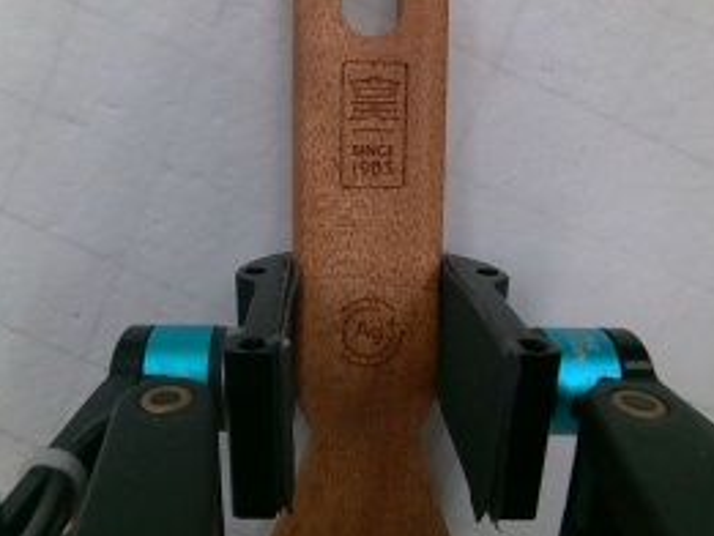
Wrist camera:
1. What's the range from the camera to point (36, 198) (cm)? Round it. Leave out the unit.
10
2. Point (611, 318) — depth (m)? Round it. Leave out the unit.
0.11
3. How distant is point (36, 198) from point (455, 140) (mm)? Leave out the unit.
76
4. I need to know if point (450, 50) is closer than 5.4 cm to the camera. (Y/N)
N
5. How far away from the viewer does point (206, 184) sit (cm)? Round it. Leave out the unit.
10
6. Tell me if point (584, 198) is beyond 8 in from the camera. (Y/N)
N
